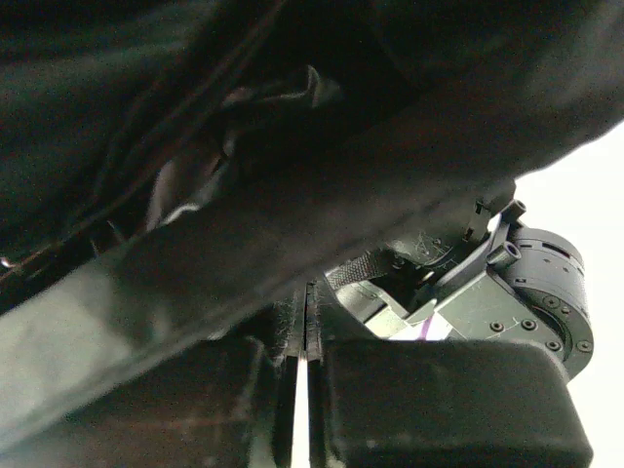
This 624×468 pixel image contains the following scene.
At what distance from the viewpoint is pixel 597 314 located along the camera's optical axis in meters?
0.507

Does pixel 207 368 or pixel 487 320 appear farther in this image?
pixel 487 320

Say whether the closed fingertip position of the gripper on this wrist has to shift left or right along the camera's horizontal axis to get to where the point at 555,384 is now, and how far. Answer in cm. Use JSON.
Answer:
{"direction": "right", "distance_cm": 2.4}

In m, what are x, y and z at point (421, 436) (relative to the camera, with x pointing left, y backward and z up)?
(-0.009, -0.030, -0.016)

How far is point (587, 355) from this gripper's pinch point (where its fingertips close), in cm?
13.4

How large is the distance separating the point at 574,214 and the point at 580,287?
39.0 cm

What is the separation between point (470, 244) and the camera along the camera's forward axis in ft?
0.634

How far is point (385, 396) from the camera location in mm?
32

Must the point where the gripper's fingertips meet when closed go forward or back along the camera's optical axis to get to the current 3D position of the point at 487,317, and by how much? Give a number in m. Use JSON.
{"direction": "forward", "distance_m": 0.026}

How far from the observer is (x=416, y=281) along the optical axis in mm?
226

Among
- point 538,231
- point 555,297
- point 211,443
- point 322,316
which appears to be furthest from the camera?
point 538,231

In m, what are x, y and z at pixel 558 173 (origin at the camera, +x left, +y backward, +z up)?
(-0.325, -0.502, 0.080)

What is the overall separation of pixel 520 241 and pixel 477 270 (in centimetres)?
4.6

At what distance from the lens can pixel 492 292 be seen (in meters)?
0.169

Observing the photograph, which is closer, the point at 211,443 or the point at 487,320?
the point at 211,443

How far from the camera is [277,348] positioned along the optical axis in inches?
2.98

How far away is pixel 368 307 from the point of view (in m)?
0.236

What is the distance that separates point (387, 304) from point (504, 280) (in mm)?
73

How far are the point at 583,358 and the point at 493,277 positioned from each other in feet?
0.190

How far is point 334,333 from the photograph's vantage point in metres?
0.085

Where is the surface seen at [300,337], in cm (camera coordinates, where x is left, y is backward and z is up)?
(0.3, -8.7, -2.4)

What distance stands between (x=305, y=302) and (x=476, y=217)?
120 mm

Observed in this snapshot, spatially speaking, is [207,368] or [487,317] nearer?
[207,368]

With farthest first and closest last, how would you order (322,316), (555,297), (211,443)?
(555,297)
(322,316)
(211,443)

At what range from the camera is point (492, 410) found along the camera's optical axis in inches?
1.23

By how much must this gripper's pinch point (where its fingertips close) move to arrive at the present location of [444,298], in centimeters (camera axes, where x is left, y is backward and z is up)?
(-6.6, -3.6, -1.4)

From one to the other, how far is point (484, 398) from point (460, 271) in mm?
174
